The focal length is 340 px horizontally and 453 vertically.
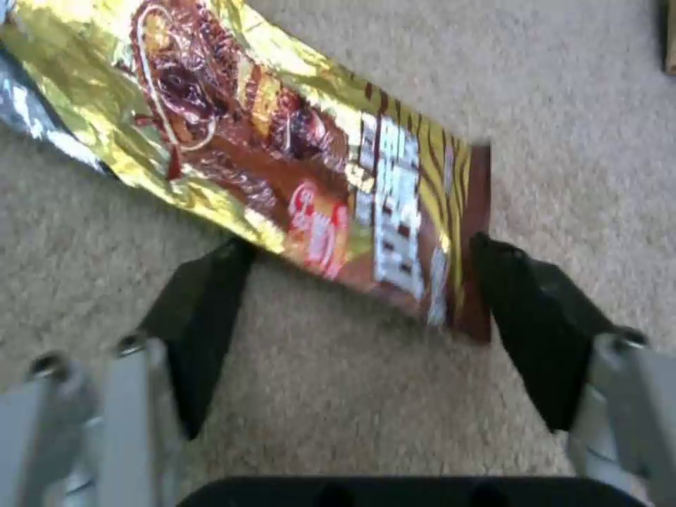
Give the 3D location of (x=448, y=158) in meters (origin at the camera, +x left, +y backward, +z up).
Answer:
(-0.048, -0.148, 0.031)

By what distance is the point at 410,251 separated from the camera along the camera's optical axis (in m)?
0.13

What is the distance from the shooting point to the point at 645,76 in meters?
0.20

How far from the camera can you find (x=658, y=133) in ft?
0.62

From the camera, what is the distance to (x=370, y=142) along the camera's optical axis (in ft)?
0.45

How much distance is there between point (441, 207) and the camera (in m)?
0.14

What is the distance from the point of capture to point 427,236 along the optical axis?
0.14 m

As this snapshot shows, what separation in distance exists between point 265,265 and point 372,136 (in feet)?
0.19

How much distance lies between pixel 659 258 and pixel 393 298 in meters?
0.14

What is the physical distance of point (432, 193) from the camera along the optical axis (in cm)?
14.2

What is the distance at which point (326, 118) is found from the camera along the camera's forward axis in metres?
0.13

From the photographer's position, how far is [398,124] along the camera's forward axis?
143mm

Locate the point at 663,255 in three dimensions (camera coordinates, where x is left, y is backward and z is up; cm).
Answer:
(-15.7, -16.4, 0.0)

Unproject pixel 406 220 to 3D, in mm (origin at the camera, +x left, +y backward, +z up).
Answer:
(-27, -135, 10)
